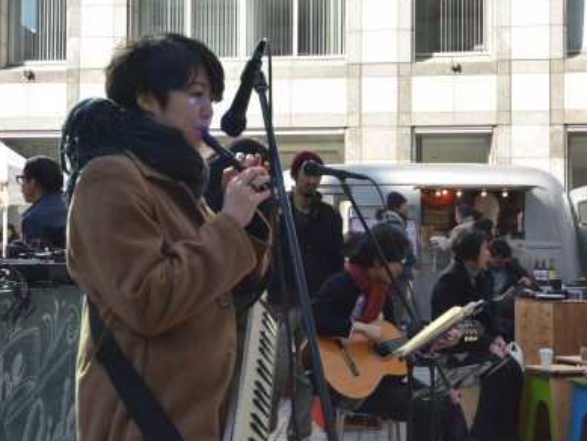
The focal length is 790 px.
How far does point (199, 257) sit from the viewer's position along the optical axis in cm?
182

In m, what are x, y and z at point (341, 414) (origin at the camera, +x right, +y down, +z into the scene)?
(0.32, 1.30, 5.28)

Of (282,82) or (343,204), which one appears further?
(282,82)

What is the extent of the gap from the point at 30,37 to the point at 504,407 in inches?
598

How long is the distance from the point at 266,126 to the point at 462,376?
9.29 ft

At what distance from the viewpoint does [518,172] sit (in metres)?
13.2

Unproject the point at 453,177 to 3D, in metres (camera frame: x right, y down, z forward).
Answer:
(2.66, -0.72, 13.09)

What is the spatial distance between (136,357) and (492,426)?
5663 mm

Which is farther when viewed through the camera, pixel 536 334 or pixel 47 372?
pixel 536 334

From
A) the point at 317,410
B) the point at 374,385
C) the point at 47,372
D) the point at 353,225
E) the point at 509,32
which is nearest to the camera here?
the point at 47,372

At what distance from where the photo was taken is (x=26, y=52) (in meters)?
18.4

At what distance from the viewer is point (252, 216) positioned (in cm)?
204

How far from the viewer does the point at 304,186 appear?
6.23m

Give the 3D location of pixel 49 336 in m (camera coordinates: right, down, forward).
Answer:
(-1.21, 0.57, 3.90)

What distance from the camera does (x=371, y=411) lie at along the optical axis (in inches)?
193

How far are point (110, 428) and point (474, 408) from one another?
5.98 meters

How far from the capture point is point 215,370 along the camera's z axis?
194cm

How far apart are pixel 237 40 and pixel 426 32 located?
14.2 feet

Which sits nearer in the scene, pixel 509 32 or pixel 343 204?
pixel 343 204

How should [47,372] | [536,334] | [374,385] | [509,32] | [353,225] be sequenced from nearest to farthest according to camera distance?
[47,372]
[374,385]
[536,334]
[353,225]
[509,32]

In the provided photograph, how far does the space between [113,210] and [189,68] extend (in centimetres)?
46

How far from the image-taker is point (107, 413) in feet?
6.19

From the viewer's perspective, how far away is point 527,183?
12969 millimetres
